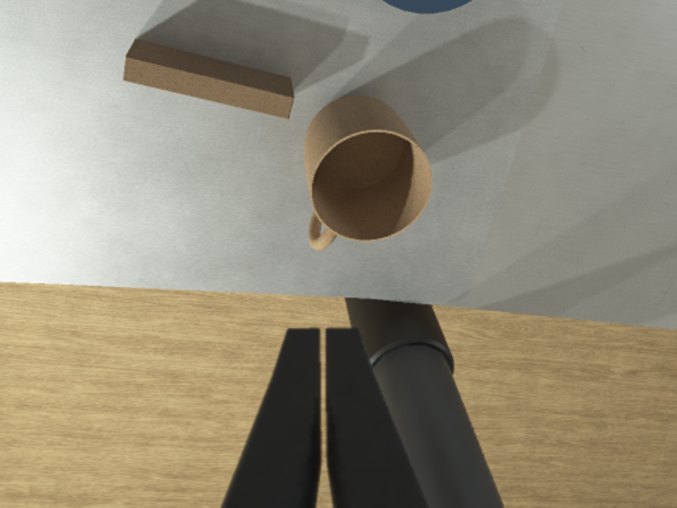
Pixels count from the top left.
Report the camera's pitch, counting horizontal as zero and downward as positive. 56 deg.
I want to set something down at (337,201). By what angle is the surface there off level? 87 deg.
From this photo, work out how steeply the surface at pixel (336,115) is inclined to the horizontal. 88 deg.
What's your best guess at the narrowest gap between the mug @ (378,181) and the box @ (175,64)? 2.3 centimeters.
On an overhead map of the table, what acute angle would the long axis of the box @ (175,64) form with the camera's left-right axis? 17 deg.
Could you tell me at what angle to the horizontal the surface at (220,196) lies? 0 deg.
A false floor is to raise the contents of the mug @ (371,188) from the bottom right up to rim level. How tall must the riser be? 7.3 centimeters.
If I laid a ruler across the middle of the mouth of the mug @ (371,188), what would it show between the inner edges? 8.1 centimeters.
